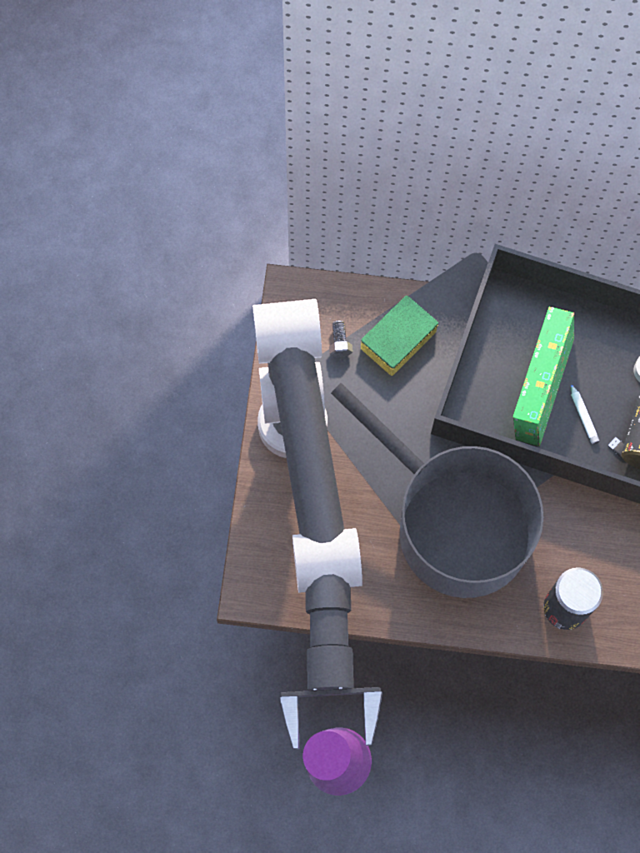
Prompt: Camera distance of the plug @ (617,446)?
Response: about 2.27 m

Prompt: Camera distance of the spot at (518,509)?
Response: about 2.25 m

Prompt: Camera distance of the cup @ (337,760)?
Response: about 1.92 m

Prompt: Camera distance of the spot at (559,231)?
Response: about 2.83 m

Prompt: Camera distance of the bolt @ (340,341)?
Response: about 2.30 m

